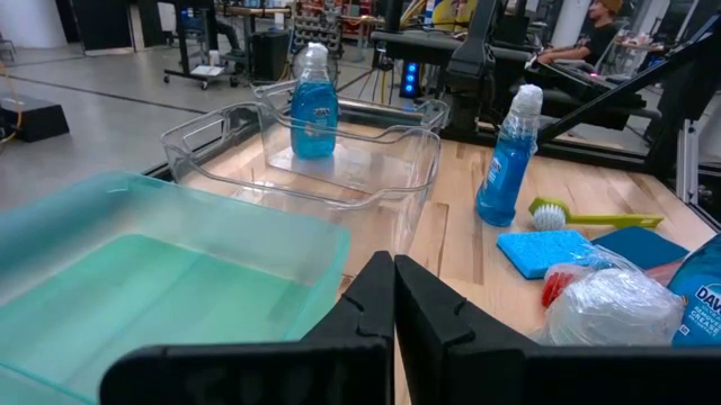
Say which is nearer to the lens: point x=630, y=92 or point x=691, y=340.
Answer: point x=691, y=340
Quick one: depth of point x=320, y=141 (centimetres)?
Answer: 53.4 centimetres
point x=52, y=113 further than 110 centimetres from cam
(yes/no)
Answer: yes
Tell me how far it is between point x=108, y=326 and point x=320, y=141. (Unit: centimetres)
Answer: 34.3 centimetres
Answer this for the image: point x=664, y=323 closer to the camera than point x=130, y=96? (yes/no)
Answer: yes
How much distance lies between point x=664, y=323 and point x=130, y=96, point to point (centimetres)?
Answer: 373.7 centimetres
